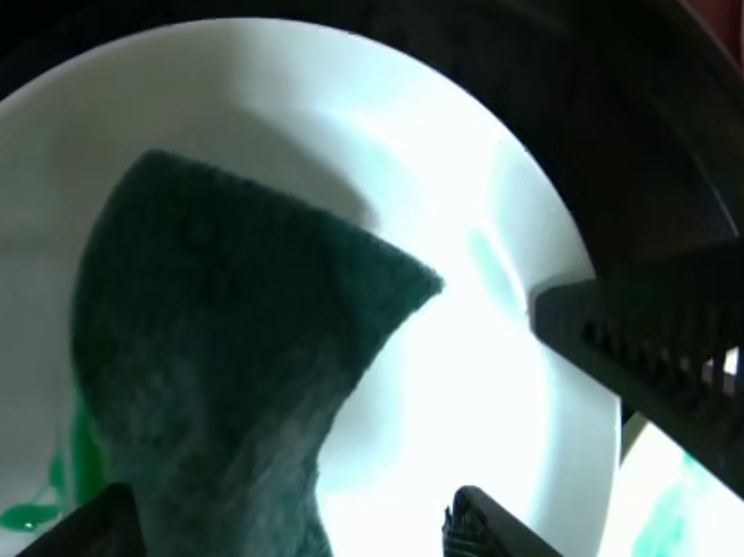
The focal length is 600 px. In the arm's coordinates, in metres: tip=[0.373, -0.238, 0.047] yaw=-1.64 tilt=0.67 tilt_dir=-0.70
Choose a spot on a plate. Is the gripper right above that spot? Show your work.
Plate: pixel (286, 101)
Where the gripper would land: (198, 461)
Gap right in the picture ~ 0.018 m
Gap up in the picture ~ 0.087 m
Picture right, in the arm's axes = (cos(yaw), sin(yaw)) = (cos(-1.64), sin(-1.64)) = (-0.069, -0.998)
Picture up, in the arm's axes = (-sin(yaw), cos(yaw)) = (0.998, -0.069)
Move = gap right * picture right + gap up * picture up = 0.018 * (-0.069, -0.998) + 0.087 * (0.998, -0.069) = (0.086, -0.024) m
Goal = tip + move = (0.373, -0.238) + (0.086, -0.024) = (0.459, -0.262) m
Distance to move = sqrt(0.086**2 + (-0.024)**2) = 0.089 m
Lined up (within 0.02 m)? 0.089 >= 0.02, so no
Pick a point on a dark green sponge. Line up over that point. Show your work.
Dark green sponge: pixel (242, 299)
Where the gripper would land: (198, 461)
Gap right in the picture ~ 0.010 m
Gap up in the picture ~ 0.039 m
Picture right, in the arm's axes = (cos(yaw), sin(yaw)) = (cos(-1.64), sin(-1.64)) = (-0.069, -0.998)
Picture up, in the arm's axes = (-sin(yaw), cos(yaw)) = (0.998, -0.069)
Move = gap right * picture right + gap up * picture up = 0.010 * (-0.069, -0.998) + 0.039 * (0.998, -0.069) = (0.038, -0.013) m
Goal = tip + move = (0.373, -0.238) + (0.038, -0.013) = (0.411, -0.251) m
Distance to move = sqrt(0.038**2 + (-0.013)**2) = 0.040 m
Already lined up (within 0.02 m)? 0.040 >= 0.02, so no
